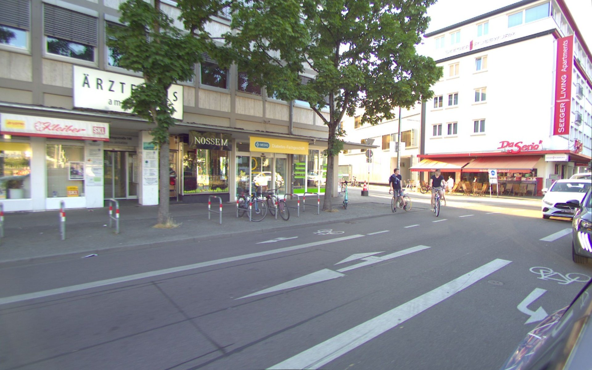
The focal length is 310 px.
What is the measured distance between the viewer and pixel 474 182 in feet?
92.2

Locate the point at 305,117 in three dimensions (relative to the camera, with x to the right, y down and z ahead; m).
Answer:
(0.76, -3.51, 17.60)

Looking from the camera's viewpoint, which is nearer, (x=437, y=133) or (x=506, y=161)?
(x=506, y=161)

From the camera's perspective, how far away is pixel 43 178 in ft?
33.7

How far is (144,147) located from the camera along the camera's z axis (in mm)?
12170

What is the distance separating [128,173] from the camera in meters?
14.0

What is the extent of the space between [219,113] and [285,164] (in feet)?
15.4

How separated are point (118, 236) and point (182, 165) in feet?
25.1

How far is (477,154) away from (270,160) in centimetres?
2185

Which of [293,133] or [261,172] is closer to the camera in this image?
[293,133]

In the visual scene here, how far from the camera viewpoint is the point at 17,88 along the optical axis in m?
9.84

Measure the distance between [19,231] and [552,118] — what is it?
33.2 meters

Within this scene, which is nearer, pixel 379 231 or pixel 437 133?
pixel 379 231

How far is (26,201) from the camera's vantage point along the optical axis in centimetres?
1005

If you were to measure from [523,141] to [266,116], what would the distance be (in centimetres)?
2328

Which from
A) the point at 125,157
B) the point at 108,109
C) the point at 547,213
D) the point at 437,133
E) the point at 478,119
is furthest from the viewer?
the point at 437,133

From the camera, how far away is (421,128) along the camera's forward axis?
32.9 metres

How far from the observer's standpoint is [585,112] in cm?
3606

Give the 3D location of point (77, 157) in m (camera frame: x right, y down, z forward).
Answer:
(-7.88, -0.86, 11.27)

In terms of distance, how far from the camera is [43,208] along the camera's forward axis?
10.2 meters

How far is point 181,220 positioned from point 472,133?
28.9 metres

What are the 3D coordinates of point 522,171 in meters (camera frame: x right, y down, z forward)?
(19.41, -0.80, 25.77)

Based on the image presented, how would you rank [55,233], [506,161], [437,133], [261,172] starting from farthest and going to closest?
1. [437,133]
2. [506,161]
3. [261,172]
4. [55,233]
